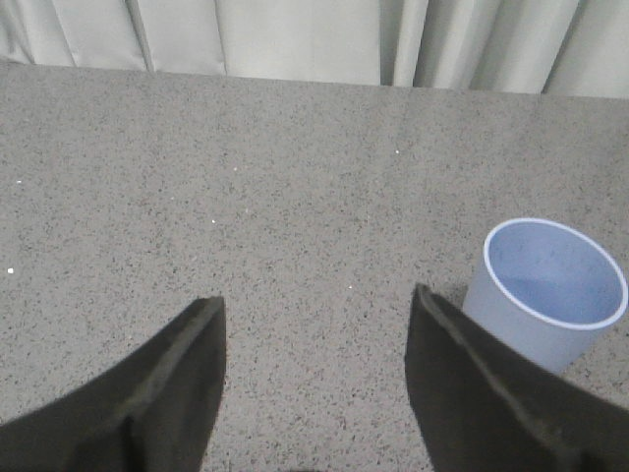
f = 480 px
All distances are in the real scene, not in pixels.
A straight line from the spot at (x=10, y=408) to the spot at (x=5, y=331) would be 6.0 cm long.
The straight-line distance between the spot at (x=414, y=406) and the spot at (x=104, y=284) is 32.1 cm.
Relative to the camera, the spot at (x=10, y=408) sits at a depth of 30.0 cm.
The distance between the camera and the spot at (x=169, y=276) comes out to 38.0 cm.
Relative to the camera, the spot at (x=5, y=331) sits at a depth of 33.7 cm.
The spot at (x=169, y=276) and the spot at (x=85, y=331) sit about 7.0 cm from each other.
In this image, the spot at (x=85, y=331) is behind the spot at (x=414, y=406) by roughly 23.4 cm.
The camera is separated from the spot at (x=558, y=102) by 61.5 cm.
